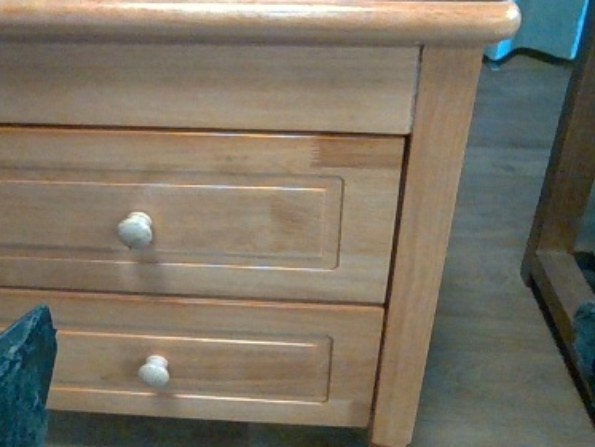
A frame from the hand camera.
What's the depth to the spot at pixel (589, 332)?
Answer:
Close to 0.103 m.
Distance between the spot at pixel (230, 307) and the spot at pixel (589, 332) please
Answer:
I'd say 0.422 m.
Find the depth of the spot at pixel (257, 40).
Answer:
0.372 m.
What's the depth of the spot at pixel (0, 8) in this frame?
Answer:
It's roughly 0.358 m from the lens.
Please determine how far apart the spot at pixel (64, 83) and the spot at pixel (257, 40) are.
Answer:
~0.131 m
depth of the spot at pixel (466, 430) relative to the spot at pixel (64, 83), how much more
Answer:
About 0.330 m further away.
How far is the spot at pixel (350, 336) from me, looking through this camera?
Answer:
0.527 m, roughly.
